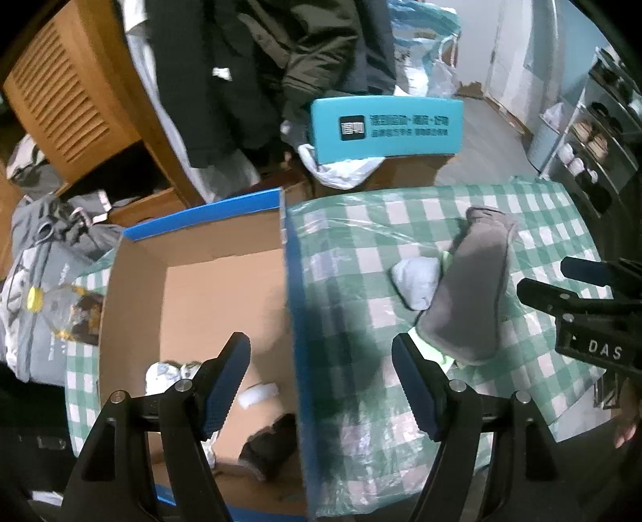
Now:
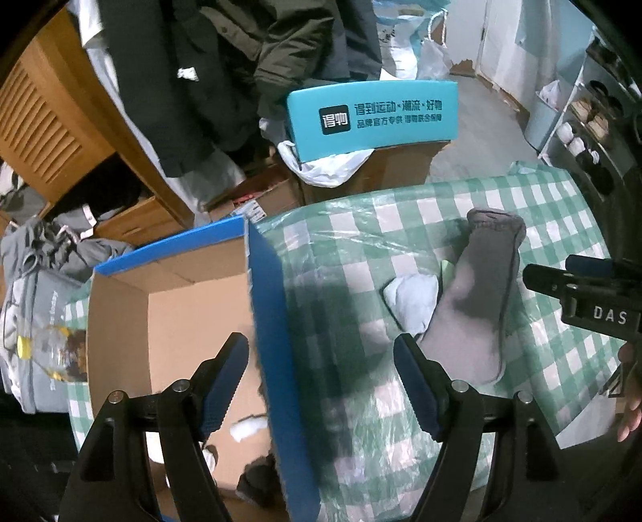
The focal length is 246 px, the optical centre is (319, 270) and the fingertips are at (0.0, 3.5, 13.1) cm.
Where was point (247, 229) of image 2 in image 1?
[283, 201]
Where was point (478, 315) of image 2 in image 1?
[475, 298]
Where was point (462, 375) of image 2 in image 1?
[461, 354]
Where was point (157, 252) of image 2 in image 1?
[189, 219]
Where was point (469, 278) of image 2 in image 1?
[467, 265]
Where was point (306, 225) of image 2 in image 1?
[324, 213]
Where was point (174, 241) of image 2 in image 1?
[208, 209]
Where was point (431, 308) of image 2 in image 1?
[433, 287]
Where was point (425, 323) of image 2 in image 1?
[427, 300]
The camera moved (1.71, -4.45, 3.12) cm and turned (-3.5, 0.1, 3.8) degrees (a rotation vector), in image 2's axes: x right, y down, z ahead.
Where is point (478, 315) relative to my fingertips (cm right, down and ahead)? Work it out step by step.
Same point in image 1: (475, 298)
Lens distortion: too large to triangulate
Depth ≈ 21.2 cm
Right of the camera ≈ 16.3 cm
Down from the camera ≈ 4.5 cm
From the fingertips = (right, down, depth) - fingertips = (16.3, 4.5, 21.2) - (0.0, 3.5, 13.1) = (16.3, 1.0, 8.1) cm
Between the fingers? no
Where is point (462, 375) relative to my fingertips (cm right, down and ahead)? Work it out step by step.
Same point in image 1: (461, 354)
Lens distortion: too large to triangulate
Depth ≈ 20.8 cm
Right of the camera ≈ 14.9 cm
Down from the camera ≈ 10.8 cm
From the fingertips = (right, down, depth) - fingertips = (14.9, 10.8, 20.8) - (0.0, 3.5, 13.1) = (14.9, 7.3, 7.7) cm
Between the fingers? no
